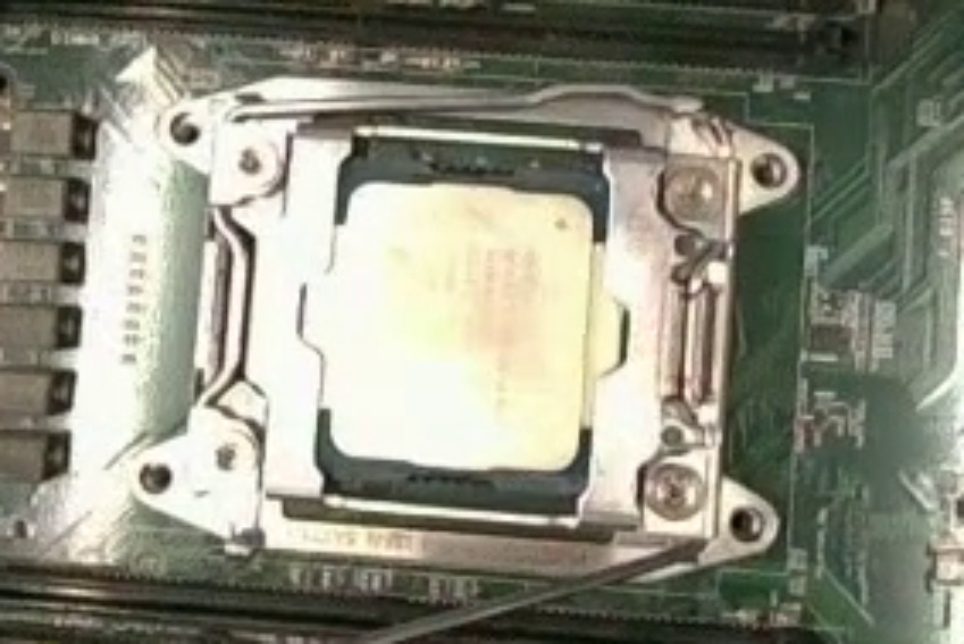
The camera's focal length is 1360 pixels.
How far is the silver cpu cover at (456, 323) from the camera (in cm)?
21.1
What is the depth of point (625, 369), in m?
0.208
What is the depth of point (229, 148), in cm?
21.5
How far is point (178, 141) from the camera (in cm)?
22.0
